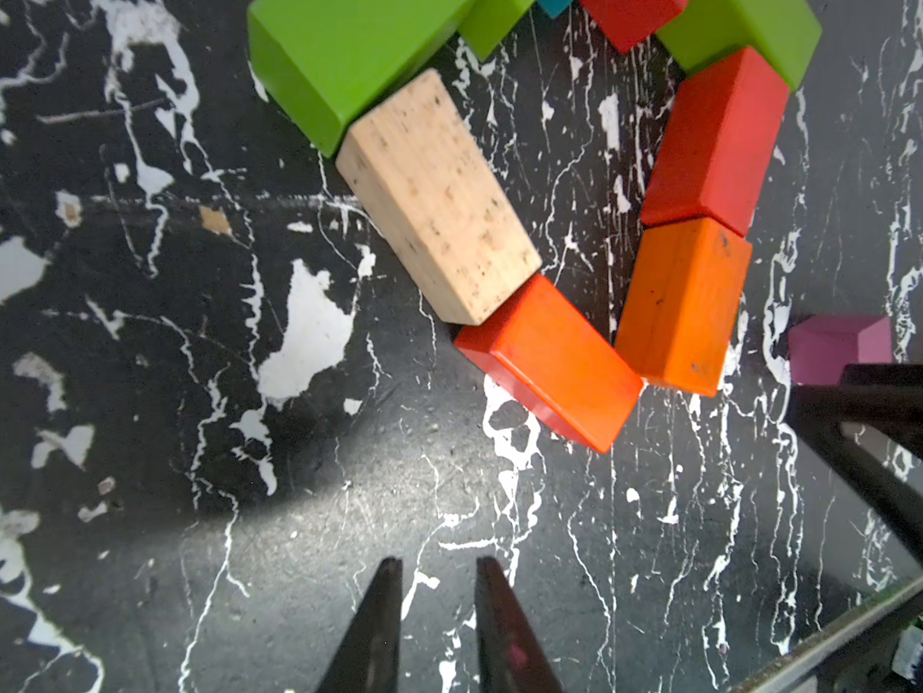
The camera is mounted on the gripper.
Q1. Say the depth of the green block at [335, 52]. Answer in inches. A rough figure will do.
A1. 4 in from the camera.

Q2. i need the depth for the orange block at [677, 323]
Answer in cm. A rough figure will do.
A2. It's roughly 15 cm from the lens.

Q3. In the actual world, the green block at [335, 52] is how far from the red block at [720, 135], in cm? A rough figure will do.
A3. That's roughly 14 cm.

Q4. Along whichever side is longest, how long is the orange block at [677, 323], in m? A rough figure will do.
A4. Probably 0.06 m.

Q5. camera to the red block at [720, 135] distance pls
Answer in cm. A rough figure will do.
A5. 15 cm from the camera.

